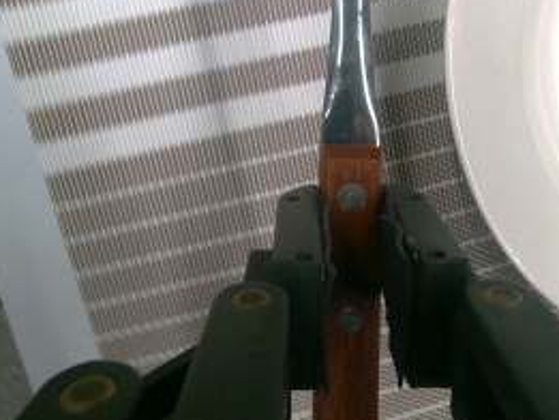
1. How far apart are the surface at <542, 50> and the surface at <264, 71> in real space, point to point?
About 102mm.
2. Where in the image can you see a striped placemat? If it isn't there, say null.
<176, 153>
